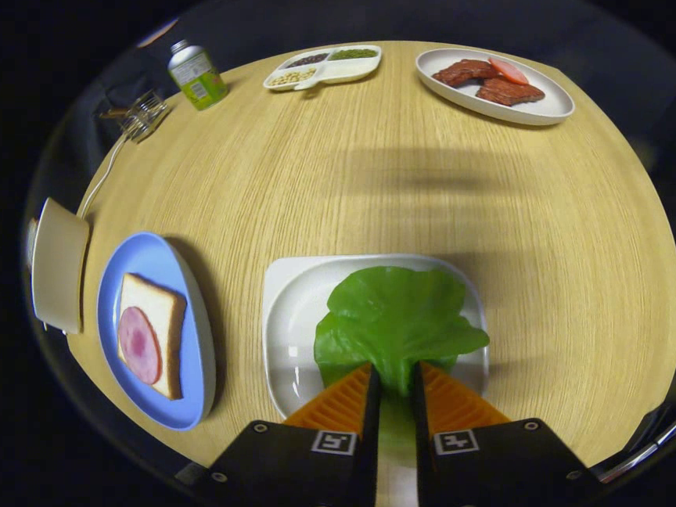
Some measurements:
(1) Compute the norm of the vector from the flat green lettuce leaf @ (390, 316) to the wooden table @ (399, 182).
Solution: Around 115 mm, point to point.
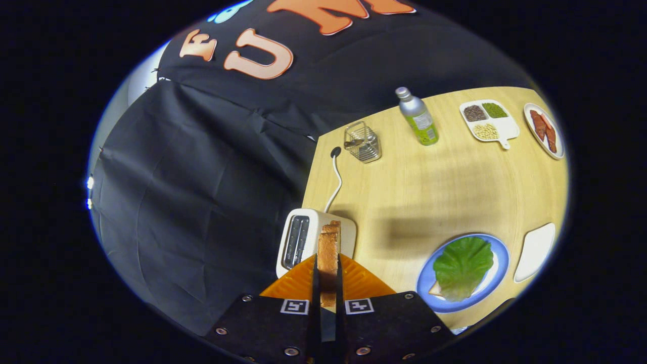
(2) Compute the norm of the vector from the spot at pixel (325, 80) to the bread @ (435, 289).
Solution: Around 871 mm, point to point.
